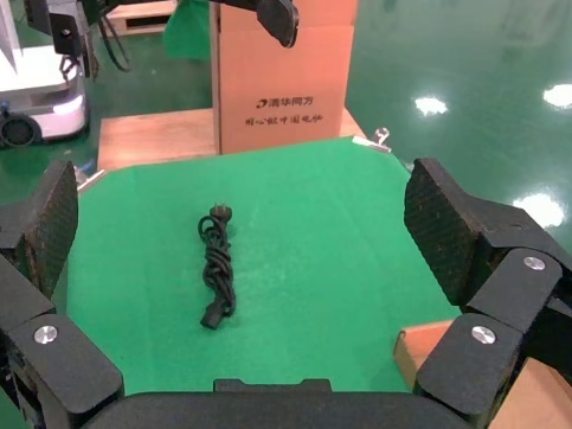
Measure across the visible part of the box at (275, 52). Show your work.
Real span ~ 38.5 cm
Endpoints: (213, 55), (350, 49)
Span in the image = sqrt((350 - 213)**2 + (55 - 49)**2) = 137 px
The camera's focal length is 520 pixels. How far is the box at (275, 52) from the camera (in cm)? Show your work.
Depth = focal length * real span / span in the image = 520 * 38.5 / 137 = 146.1 cm
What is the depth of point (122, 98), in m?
2.379
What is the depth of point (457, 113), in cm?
211.5
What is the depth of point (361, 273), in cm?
73.5
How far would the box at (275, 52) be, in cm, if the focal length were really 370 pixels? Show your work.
Depth = focal length * real span / span in the image = 370 * 38.5 / 137 = 104.0 cm
